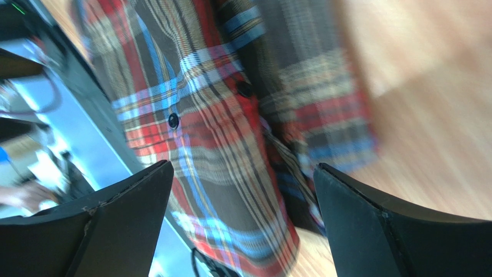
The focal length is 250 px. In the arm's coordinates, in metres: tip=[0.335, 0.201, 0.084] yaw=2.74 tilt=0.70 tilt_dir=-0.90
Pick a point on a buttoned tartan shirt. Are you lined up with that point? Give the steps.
Buttoned tartan shirt: at (219, 132)
Where the gripper would land if lowered straight down: (285, 129)
Error right in the image: about -0.028 m
Error up in the image: about 0.009 m
Image right, in the arm's axes = (cos(yaw), sin(yaw)) = (cos(2.74), sin(2.74)) = (-0.920, 0.391)
Image up, in the arm's axes = (-sin(yaw), cos(yaw)) = (-0.391, -0.920)
Move = error right * image right + error up * image up = -0.028 * (-0.920, 0.391) + 0.009 * (-0.391, -0.920) = (0.022, -0.019) m
Target = tip + move = (0.335, 0.201) + (0.022, -0.019) = (0.357, 0.182) m
Length of the move = sqrt(0.022^2 + (-0.019)^2) = 0.029 m
Lined up (within 0.02 m)? 0.029 >= 0.02, so no
